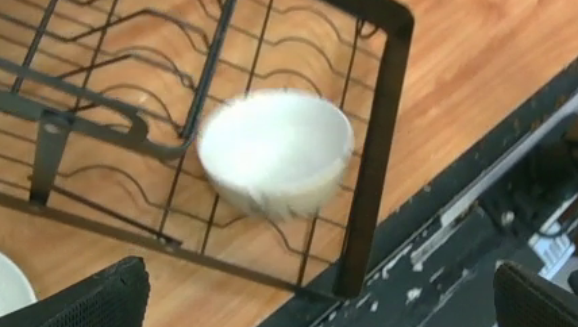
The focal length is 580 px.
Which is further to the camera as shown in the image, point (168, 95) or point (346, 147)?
point (168, 95)

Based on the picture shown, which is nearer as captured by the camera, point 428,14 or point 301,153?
point 301,153

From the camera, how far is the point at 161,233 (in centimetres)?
47.7

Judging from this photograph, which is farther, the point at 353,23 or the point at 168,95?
the point at 353,23

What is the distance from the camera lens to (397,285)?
0.54 m

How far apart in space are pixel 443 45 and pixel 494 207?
189mm

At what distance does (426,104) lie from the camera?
61.4 cm

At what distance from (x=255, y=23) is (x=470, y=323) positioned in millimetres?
356

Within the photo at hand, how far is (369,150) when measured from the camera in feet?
1.78

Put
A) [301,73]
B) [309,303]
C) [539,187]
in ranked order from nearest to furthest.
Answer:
1. [309,303]
2. [301,73]
3. [539,187]

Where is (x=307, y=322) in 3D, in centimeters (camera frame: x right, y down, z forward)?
(1.6, 13.8, 50.1)

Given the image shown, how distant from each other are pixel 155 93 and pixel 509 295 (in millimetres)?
426

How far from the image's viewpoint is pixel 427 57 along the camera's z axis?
2.082 feet

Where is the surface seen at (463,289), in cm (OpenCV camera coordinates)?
(17.2, 12.4, 55.9)

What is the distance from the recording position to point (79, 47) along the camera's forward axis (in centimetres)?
49.9

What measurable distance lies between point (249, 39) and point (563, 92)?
1.328 feet

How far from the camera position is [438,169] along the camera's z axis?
59.5 cm

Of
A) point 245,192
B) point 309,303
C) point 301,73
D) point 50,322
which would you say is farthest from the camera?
point 301,73

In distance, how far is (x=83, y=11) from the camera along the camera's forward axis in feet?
1.67

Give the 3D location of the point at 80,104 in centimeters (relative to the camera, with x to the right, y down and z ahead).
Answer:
(-16.8, -4.7, 48.3)

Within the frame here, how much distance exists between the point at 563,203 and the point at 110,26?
501 mm

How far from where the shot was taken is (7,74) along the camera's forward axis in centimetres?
47.1

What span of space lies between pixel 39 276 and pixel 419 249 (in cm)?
33.5
